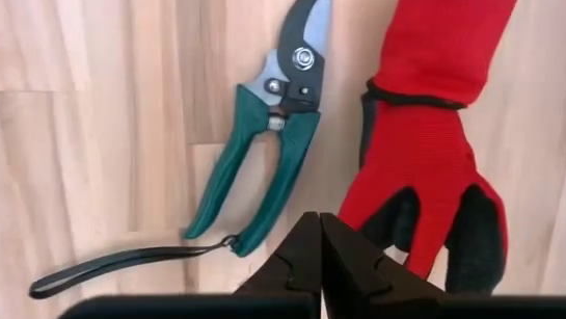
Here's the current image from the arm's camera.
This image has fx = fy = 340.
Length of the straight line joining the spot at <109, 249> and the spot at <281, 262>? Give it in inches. 6.6
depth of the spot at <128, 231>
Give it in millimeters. 199
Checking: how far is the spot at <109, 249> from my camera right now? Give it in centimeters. 19.9
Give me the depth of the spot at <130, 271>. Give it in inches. 8.0
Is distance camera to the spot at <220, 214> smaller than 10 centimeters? no
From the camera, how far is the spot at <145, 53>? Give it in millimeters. 182
